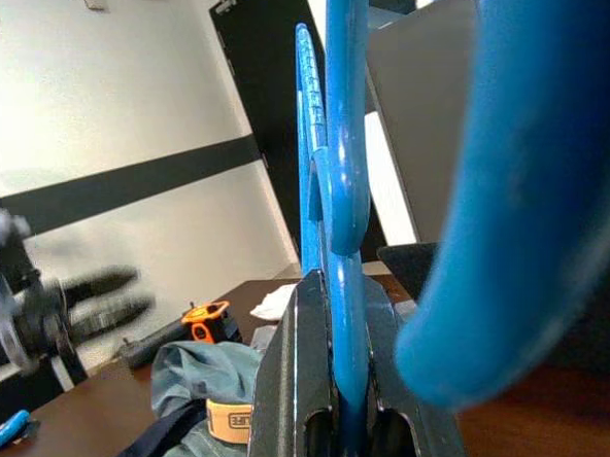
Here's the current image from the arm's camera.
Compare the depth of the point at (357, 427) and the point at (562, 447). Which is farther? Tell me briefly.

My answer is the point at (562, 447).

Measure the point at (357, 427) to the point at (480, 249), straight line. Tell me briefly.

Approximately 37 mm.

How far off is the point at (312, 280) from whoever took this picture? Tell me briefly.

I'd estimate 90 mm.

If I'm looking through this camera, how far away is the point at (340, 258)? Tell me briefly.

I'd estimate 69 mm.

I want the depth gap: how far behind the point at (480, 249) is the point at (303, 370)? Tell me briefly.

Around 20 mm deeper.

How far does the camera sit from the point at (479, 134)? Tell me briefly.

Roughly 52 mm.

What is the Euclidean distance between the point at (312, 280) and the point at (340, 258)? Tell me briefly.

I get 22 mm.

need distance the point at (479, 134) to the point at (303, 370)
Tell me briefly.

Somewhere around 44 mm.

